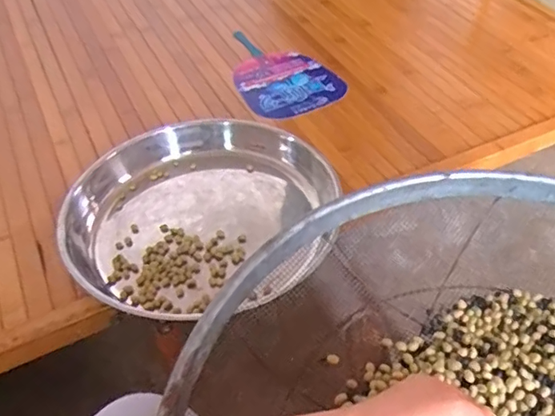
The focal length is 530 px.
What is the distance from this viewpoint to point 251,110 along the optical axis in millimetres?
851

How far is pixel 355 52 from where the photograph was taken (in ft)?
3.244

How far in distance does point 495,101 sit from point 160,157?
55.4cm

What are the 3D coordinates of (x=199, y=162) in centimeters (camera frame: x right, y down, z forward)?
(-11.2, -6.5, 76.8)

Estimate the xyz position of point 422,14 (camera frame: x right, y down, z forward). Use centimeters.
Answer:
(31.1, -41.5, 111.4)

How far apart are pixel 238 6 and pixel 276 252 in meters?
0.819

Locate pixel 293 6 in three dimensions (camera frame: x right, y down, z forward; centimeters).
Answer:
(3.5, -43.0, 112.2)

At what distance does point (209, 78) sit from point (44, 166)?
0.311 m

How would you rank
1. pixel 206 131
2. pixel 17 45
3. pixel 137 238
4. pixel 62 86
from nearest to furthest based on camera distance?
pixel 137 238 < pixel 206 131 < pixel 62 86 < pixel 17 45

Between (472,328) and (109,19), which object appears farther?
(109,19)

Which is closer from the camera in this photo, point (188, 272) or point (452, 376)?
point (452, 376)

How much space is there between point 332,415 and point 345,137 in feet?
1.826

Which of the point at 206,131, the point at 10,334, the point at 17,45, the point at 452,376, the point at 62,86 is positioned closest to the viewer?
the point at 452,376

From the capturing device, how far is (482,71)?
3.116 feet

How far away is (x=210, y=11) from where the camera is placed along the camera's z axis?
1.102 metres

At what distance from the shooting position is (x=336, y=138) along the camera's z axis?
813mm

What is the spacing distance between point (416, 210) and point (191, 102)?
1.641 ft

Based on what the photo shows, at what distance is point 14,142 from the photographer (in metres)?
0.845

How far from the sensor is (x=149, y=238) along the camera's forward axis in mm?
660

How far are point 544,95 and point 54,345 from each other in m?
0.826

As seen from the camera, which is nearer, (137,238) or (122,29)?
(137,238)

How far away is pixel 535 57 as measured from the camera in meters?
0.972

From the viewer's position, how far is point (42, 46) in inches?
41.71
